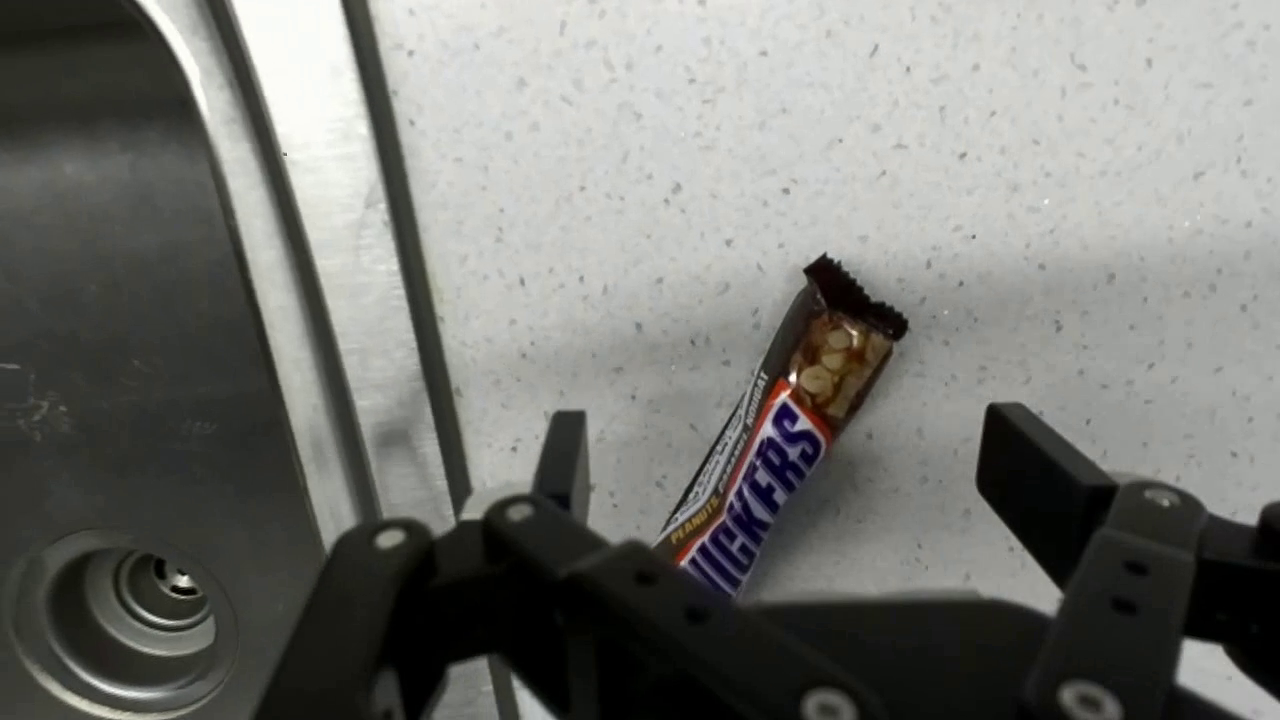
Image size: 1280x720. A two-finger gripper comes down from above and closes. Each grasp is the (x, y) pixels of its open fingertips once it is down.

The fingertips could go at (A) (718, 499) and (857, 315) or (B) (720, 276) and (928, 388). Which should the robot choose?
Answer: B

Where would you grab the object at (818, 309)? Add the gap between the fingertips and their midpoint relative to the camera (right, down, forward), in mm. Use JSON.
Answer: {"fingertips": [[704, 389], [846, 452]], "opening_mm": 49, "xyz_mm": [39, 21, 219]}

